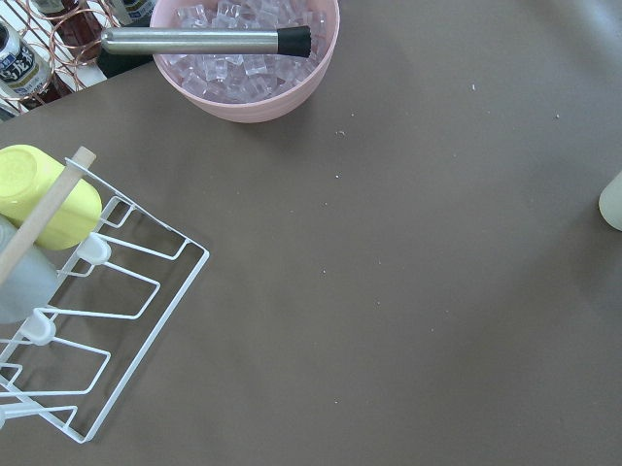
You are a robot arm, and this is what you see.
how far away is the spot at (471, 124) from the camera in this shot
A rough figure will do. Say it as you would aloud.
Five hundred twenty-four millimetres
how far away is the spot at (85, 191) from the camera in this shot
A rough figure will do. Say it as you would aloud.
Three hundred seventy-nine millimetres
how far away is the spot at (449, 376) from the camera in this shot
A rough figure will do. Say it as you would aloud.
Four hundred fifty-two millimetres
how far away is the spot at (278, 63) from the camera in this shot
A rough figure will do. Say it as you would aloud.
Five hundred six millimetres
